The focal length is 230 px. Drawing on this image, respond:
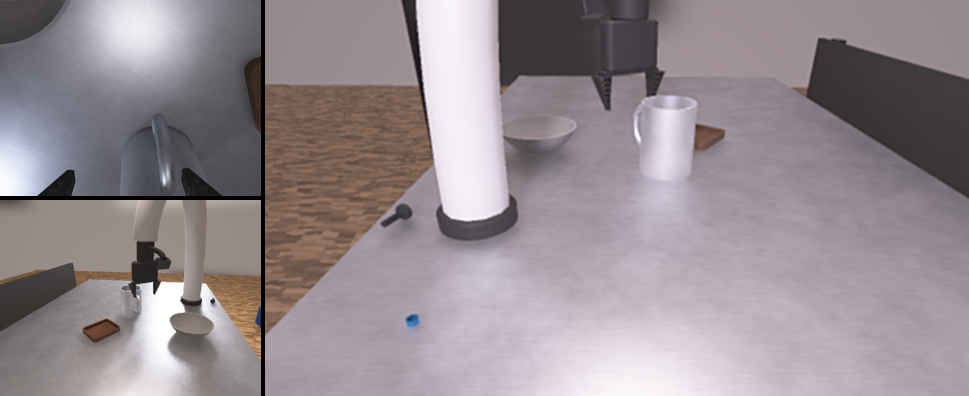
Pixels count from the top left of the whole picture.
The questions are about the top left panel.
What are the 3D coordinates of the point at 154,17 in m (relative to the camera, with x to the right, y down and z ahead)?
(0.020, -0.066, 0.190)

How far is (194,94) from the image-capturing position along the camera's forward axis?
219 millimetres

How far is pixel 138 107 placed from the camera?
0.224m

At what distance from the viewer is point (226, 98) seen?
22.0 centimetres

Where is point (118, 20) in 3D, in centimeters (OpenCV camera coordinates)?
(-1.0, -6.4, 19.1)

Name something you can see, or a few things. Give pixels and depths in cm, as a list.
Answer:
- mug [146,161]: 18.7 cm

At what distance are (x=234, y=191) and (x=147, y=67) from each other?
7.19 inches

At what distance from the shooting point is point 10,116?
0.228m

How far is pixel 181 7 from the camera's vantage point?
0.187m

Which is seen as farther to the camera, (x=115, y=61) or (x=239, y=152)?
(x=239, y=152)

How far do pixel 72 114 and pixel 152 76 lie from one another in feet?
0.282

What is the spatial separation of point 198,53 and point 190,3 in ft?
0.137

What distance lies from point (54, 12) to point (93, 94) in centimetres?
8.2

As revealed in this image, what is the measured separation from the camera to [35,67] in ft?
0.680

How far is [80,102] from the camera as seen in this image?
0.726 feet

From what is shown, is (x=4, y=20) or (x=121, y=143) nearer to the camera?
(x=4, y=20)

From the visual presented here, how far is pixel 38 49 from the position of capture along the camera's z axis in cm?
20.1

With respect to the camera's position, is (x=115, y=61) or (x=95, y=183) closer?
(x=115, y=61)
